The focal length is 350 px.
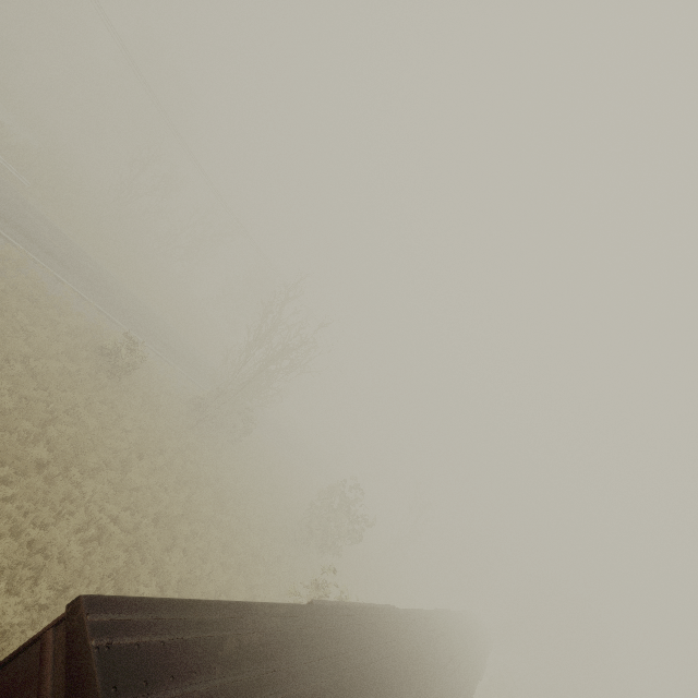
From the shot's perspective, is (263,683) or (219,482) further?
(219,482)

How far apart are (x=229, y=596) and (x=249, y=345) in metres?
13.4

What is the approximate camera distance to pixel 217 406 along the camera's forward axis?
22516 millimetres

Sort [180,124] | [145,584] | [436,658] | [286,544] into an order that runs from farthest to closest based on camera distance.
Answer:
1. [180,124]
2. [286,544]
3. [436,658]
4. [145,584]

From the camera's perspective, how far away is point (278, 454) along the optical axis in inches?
1314

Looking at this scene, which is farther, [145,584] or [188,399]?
[188,399]

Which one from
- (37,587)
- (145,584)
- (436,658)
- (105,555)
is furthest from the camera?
(436,658)

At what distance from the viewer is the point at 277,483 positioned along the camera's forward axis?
90.9 feet

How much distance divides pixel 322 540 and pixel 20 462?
17.3 m

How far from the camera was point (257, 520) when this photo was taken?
2036 centimetres

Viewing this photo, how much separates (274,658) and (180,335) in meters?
30.9

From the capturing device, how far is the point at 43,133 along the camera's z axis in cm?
3491

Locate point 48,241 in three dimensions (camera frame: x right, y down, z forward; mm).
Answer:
(-17609, -6296, 20453)

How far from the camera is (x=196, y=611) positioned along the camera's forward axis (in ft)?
14.6

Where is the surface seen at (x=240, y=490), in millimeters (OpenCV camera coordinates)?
(-6685, 8701, 21500)

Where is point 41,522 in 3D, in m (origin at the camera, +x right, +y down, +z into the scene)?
(-8.27, 4.69, 9.41)

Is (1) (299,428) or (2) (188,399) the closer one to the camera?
(2) (188,399)

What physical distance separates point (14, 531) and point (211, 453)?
11.8 meters
